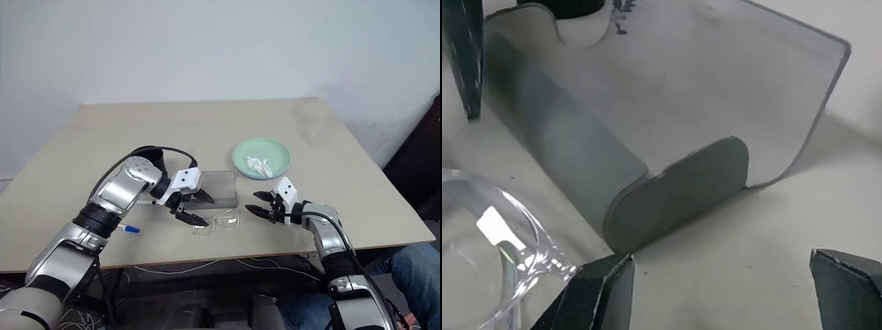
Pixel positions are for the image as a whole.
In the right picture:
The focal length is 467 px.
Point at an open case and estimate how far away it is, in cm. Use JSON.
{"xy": [652, 101], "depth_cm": 21.0}
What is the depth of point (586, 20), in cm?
28.1
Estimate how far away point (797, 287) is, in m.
0.140
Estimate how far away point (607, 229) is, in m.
0.137
